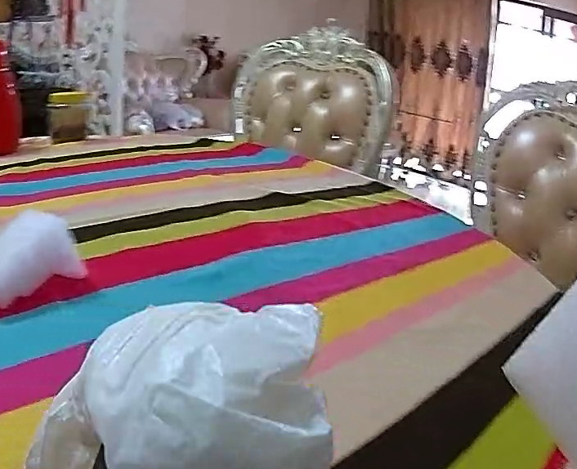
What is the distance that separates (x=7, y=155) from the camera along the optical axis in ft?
2.816

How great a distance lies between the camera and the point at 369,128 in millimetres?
1382

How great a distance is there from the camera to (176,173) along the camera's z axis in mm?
792

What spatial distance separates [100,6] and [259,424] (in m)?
2.825

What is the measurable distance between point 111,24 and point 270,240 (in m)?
2.353

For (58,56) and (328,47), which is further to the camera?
(58,56)

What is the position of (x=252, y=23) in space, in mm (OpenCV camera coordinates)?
(-258, -1957, 4365)

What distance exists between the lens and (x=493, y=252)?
24.88 inches

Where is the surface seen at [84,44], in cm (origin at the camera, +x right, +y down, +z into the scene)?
(-108.0, -112.1, 255.0)

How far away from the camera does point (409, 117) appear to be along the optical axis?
18.352 ft

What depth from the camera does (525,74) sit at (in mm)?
4791

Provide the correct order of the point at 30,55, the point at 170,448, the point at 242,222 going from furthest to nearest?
the point at 30,55
the point at 242,222
the point at 170,448

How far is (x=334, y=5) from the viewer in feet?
17.362

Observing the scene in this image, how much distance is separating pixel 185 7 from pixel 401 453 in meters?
4.097

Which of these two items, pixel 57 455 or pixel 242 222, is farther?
pixel 242 222

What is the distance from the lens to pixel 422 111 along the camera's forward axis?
18.002ft

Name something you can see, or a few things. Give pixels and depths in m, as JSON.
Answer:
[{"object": "crumpled white wrapper", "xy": [206, 417], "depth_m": 0.083}]

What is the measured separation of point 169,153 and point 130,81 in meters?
2.643
